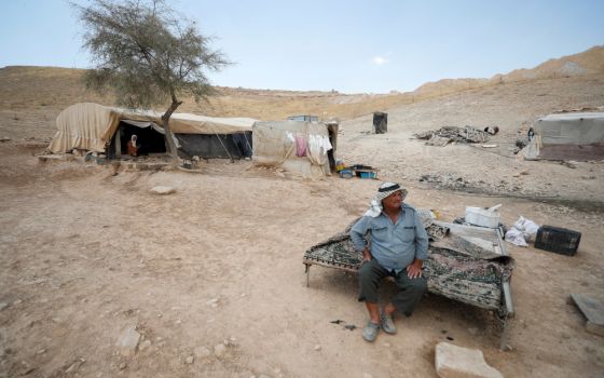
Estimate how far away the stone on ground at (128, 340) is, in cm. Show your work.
Edge pixels: (135, 325), (123, 355)
Physical span ~ 28.6 cm
Span in the image = sqrt((135 - 123)**2 + (355 - 325)**2) = 32 px
Focal length ~ 300 px
Depth = focal length * physical span / span in the image = 300 * 28.6 / 32 = 268.1 cm
